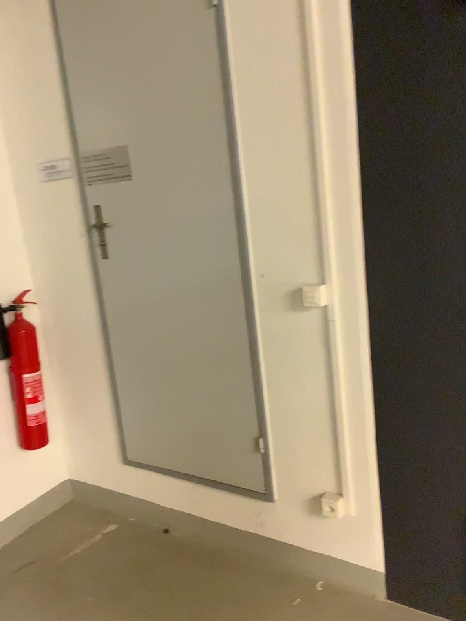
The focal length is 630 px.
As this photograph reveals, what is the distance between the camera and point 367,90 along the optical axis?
189 cm

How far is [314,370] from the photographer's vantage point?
2220mm

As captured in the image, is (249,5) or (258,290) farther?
(258,290)

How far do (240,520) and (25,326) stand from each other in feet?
4.23

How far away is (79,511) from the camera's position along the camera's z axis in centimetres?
312

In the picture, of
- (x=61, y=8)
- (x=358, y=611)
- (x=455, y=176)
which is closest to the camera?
(x=455, y=176)

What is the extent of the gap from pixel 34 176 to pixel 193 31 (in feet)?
3.64

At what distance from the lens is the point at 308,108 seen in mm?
1999

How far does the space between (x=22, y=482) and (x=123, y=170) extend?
1.60 meters

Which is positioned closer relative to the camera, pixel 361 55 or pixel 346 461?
pixel 361 55

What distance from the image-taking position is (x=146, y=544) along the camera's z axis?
2771mm

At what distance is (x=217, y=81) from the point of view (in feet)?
7.08

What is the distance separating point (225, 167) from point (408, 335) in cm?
86

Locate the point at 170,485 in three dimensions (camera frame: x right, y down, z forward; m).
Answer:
(-0.28, 0.79, 2.82)

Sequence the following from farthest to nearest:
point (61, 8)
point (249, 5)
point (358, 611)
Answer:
point (61, 8) → point (358, 611) → point (249, 5)

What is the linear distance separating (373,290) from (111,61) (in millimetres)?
1340

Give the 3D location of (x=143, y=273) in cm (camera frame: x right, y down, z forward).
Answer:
(-37, -15, 258)

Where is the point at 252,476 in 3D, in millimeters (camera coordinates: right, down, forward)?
(78, 661, 2484)

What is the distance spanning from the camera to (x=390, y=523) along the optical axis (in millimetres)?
2181

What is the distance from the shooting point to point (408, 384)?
2.03 metres

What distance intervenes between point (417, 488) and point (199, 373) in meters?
0.93

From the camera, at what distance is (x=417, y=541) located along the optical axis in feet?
7.01

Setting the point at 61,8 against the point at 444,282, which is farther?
the point at 61,8
